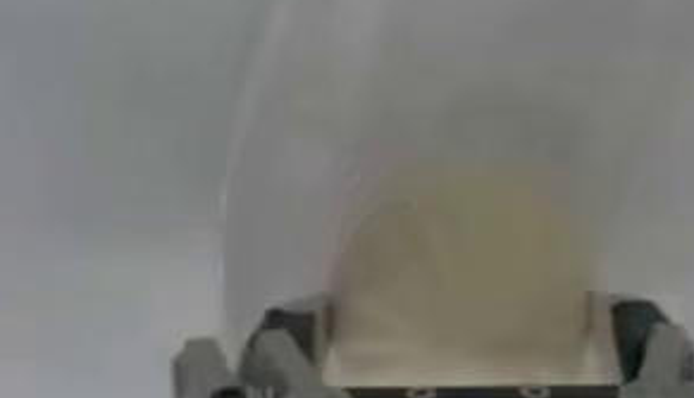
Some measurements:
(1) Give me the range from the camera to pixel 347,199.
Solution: Roughly 23.3cm from the viewpoint.
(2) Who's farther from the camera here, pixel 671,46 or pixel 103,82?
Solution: That's pixel 103,82.
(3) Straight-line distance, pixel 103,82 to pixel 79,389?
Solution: Close to 9.8cm.
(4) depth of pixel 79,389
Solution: Roughly 26.4cm from the viewpoint.
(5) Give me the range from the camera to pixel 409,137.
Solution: 22.5cm.
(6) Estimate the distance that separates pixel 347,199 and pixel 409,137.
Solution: Straight line: 2.6cm.
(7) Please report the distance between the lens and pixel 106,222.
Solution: I'd say 25.3cm.
